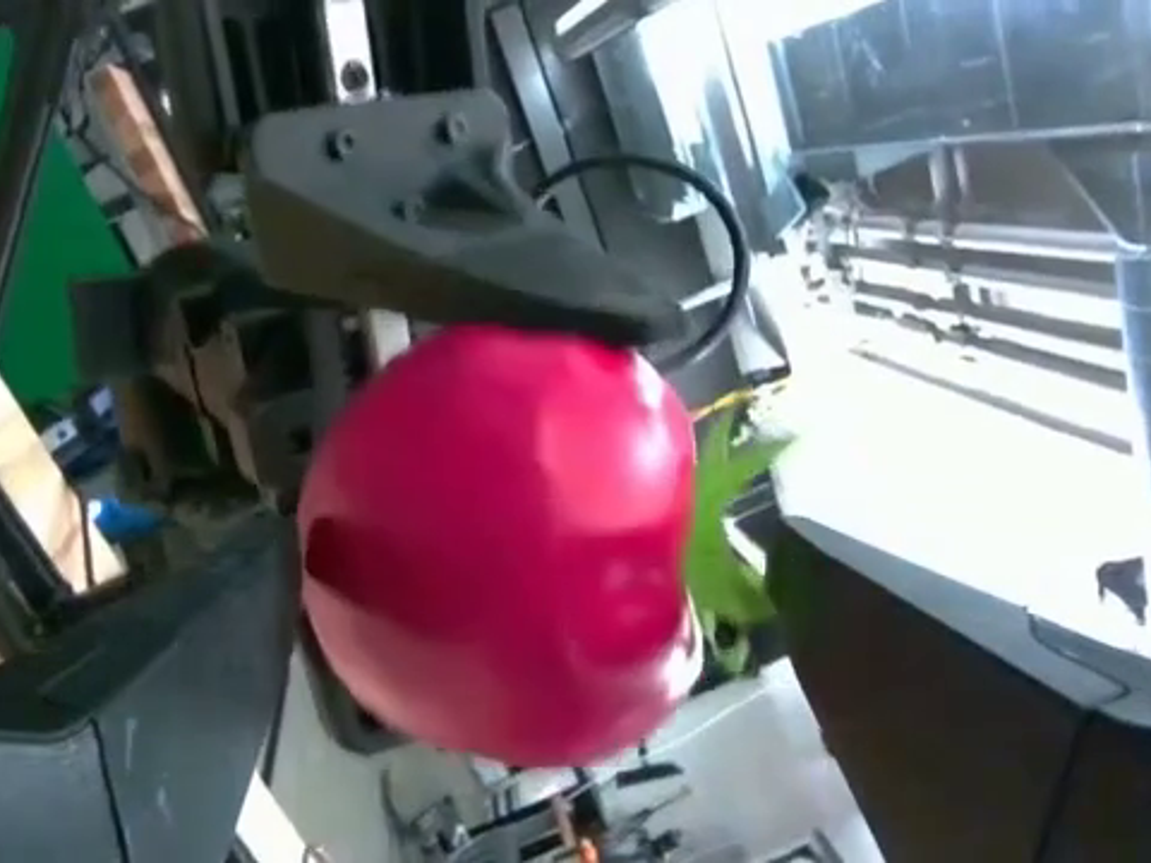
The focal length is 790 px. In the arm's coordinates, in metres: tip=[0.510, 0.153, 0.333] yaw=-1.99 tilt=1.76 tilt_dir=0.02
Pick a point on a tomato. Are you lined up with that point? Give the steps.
Tomato: pixel (497, 550)
Going straight down, the gripper lands at: (380, 638)
Error right in the picture: about -0.005 m (as if seen from straight overhead; perspective puts the point's pixel right of the landing spot)
Error up in the picture: about -0.013 m (as if seen from straight overhead; perspective puts the point's pixel above the landing spot)
Picture right, in the arm's axes = (cos(yaw), sin(yaw)) = (cos(-1.99), sin(-1.99)) = (-0.407, -0.913)
Picture up, in the arm's axes = (-sin(yaw), cos(yaw)) = (0.913, -0.407)
Move = error right * picture right + error up * picture up = -0.005 * (-0.407, -0.913) + (-0.013) * (0.913, -0.407) = (-0.010, 0.010) m
New position = tip + move = (0.510, 0.153) + (-0.010, 0.010) = (0.500, 0.163) m
Length of the move = sqrt((-0.010)^2 + 0.010^2) = 0.014 m
Lined up (within 0.02 m)? 0.014 < 0.02, so yes
